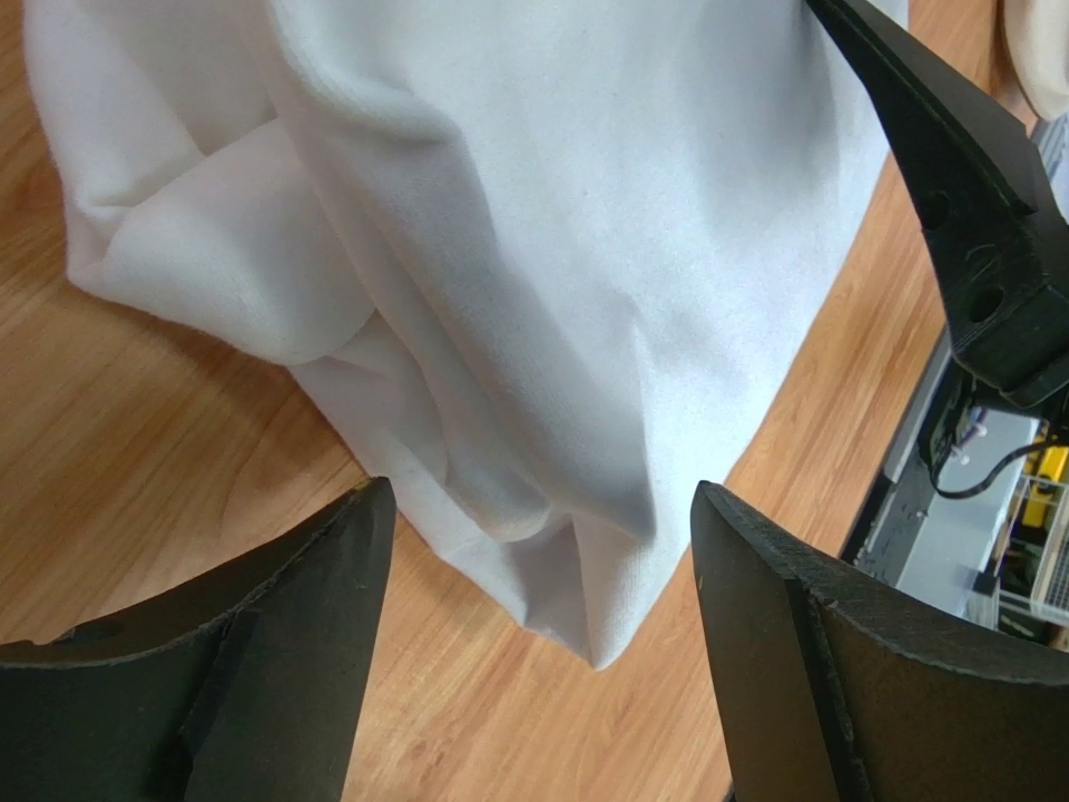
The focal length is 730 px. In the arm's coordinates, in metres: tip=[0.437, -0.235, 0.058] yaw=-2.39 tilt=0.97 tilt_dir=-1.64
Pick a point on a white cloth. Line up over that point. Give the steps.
White cloth: at (414, 230)
Going straight down, the gripper lands at: (542, 500)
Offset right in the picture ≈ -0.041 m
Offset up in the picture ≈ 0.055 m
Picture right, in the arm's axes = (cos(yaw), sin(yaw)) = (cos(-2.39), sin(-2.39)) = (-0.731, -0.683)
Picture up, in the arm's axes = (-sin(yaw), cos(yaw)) = (0.683, -0.731)
Move = offset right × picture right + offset up × picture up = -0.041 × (-0.731, -0.683) + 0.055 × (0.683, -0.731) = (0.068, -0.012) m
Goal = tip + move = (0.437, -0.235) + (0.068, -0.012) = (0.505, -0.247) m
Distance to move = √(0.068² + (-0.012)²) = 0.069 m
Lined up before the move (within 0.02 m)? 0.069 ≥ 0.02, so no
